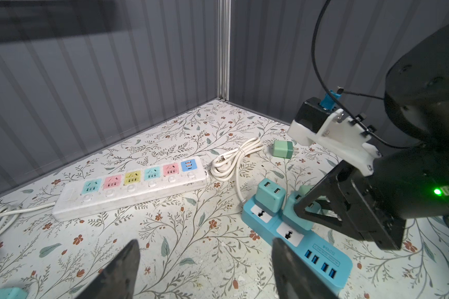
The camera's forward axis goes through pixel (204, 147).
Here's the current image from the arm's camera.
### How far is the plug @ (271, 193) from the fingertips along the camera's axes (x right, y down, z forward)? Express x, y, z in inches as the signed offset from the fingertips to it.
(4.1, 0.6, 7.1)

